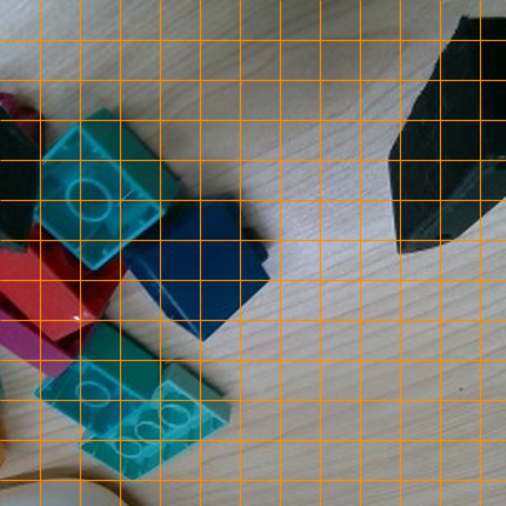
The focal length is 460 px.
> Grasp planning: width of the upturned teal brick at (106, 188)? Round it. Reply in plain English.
Approximately 4 centimetres.
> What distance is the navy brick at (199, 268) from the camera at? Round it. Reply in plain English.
Estimated at 13 centimetres.
